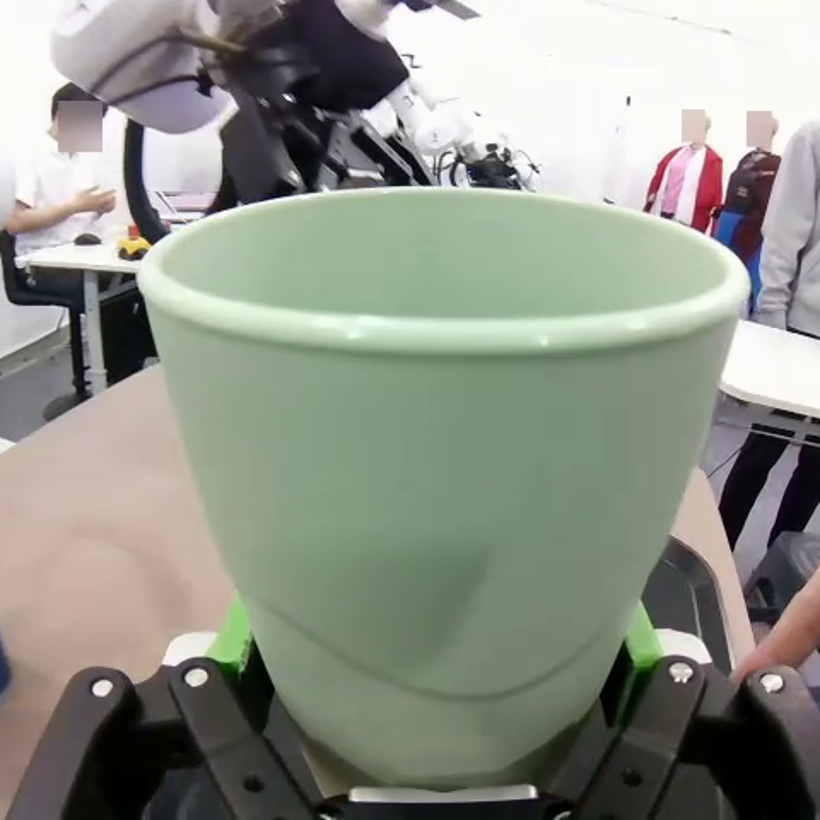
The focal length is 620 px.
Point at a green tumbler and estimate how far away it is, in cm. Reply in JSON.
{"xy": [445, 393], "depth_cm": 5.2}
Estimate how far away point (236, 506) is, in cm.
6.9
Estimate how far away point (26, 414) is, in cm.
235.8
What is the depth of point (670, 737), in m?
0.079
